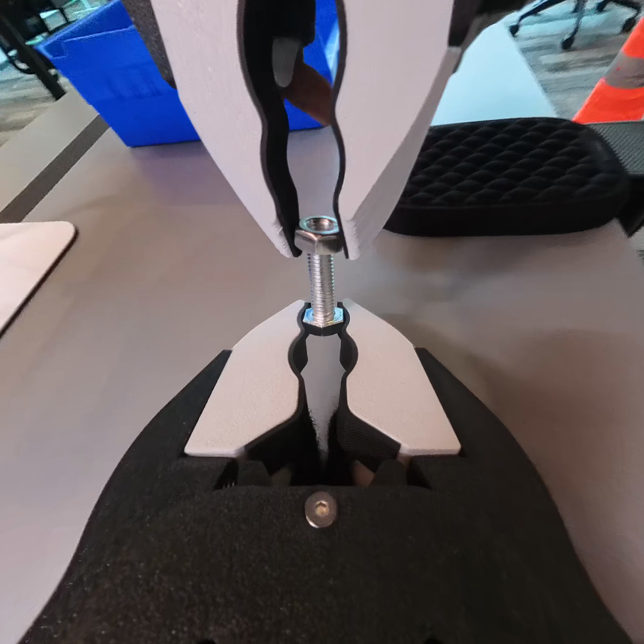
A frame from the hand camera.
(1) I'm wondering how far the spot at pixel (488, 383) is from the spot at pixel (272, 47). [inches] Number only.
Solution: 6.7
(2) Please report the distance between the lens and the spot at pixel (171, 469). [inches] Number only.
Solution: 2.4
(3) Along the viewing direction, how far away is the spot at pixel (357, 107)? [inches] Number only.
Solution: 2.5
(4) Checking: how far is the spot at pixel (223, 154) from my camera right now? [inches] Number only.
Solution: 3.1
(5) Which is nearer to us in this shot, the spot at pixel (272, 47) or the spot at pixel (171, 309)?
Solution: spot at pixel (272, 47)
